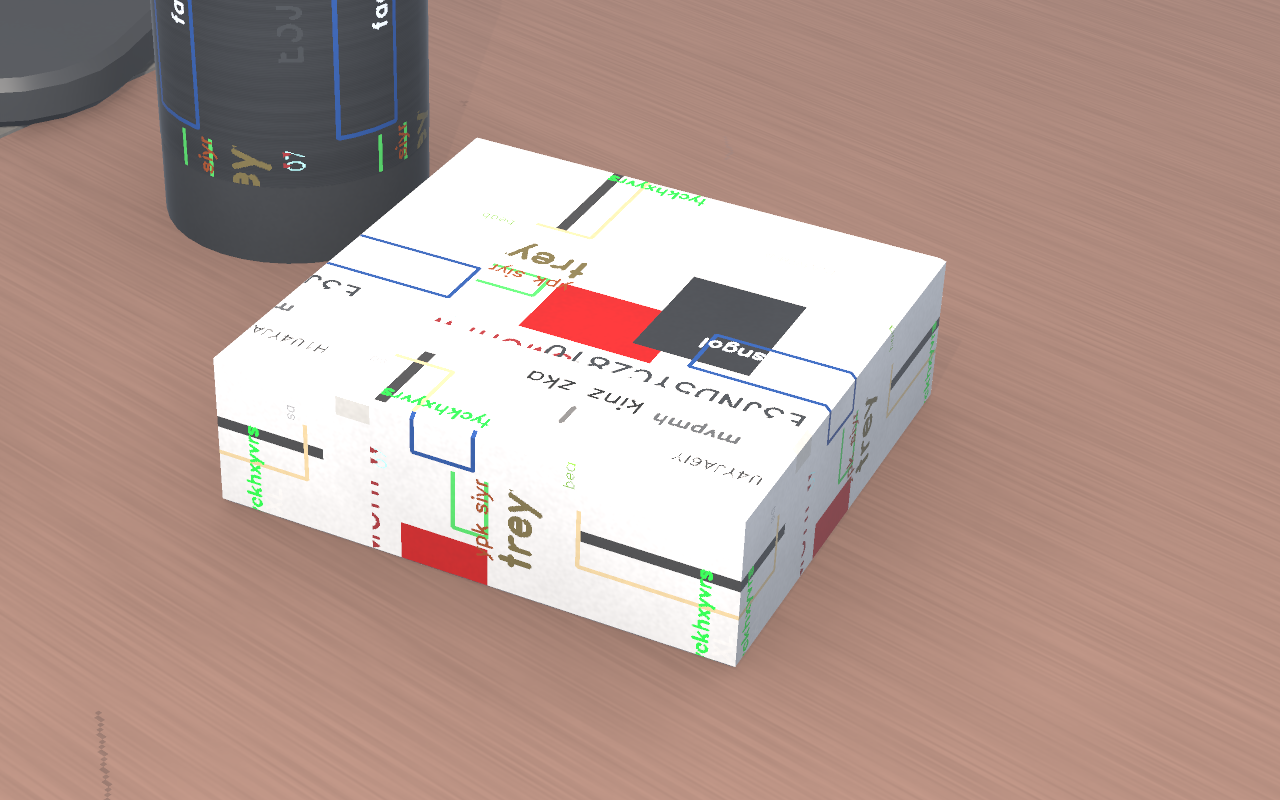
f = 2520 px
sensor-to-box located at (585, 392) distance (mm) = 358
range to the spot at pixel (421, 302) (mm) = 377
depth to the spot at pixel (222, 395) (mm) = 366
